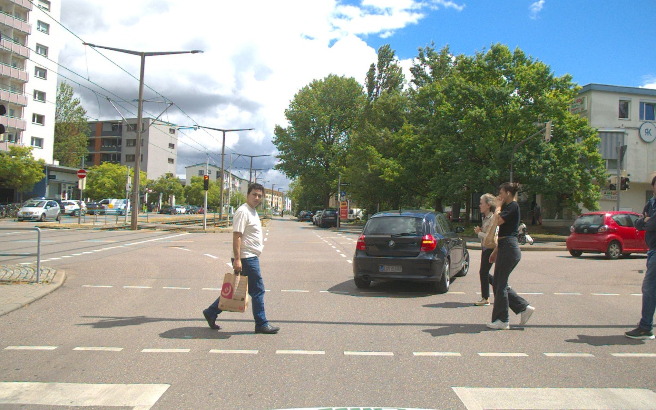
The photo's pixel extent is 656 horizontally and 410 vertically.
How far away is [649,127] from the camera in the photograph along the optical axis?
41334 millimetres

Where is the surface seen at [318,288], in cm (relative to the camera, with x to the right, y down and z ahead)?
(-17, 144, 1010)

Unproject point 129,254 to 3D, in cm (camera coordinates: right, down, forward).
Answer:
(-592, 141, 1669)

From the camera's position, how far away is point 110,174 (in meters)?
68.7

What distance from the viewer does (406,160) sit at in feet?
146

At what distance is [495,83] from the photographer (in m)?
40.4

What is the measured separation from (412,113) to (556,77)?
1482cm

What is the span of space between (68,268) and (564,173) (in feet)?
95.9

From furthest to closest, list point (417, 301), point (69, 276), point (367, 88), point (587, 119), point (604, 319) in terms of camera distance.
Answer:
point (367, 88), point (587, 119), point (69, 276), point (417, 301), point (604, 319)

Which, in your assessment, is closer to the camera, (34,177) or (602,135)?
(602,135)

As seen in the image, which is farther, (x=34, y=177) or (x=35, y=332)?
(x=34, y=177)

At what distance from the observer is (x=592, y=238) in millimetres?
17199

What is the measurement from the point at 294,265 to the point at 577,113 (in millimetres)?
35549

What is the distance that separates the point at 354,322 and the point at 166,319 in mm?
2455

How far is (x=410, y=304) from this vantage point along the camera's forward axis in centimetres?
862

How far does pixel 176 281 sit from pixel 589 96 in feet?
127

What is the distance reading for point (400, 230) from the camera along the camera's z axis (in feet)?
33.0

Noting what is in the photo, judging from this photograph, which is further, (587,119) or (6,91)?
(6,91)

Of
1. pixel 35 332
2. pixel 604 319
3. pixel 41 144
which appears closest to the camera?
pixel 35 332

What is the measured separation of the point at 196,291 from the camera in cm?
958

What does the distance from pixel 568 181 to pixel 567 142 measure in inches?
113

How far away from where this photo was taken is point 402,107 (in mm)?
47600

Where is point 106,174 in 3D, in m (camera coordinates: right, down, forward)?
(-27.59, -3.62, 69.64)
